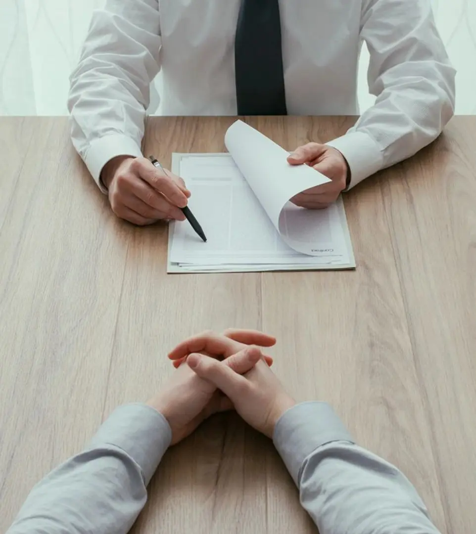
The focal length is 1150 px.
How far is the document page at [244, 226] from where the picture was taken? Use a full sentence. The document page at [244, 226] appears at a camera distance of 145 centimetres.
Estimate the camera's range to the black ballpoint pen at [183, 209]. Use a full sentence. Measured from the camera, the black ballpoint pen at [183, 209] is 144 centimetres away.
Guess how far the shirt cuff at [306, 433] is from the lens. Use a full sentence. The distance from the camera to the shirt cuff at [306, 433] comes out to 120 centimetres.
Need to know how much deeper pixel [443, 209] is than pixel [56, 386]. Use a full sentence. The distance from the camera to pixel [443, 209] exceeds that to pixel [56, 386] by 21 centimetres.
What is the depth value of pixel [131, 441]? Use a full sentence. Seen from the camera, pixel [131, 441] lies at a depth of 119 centimetres.
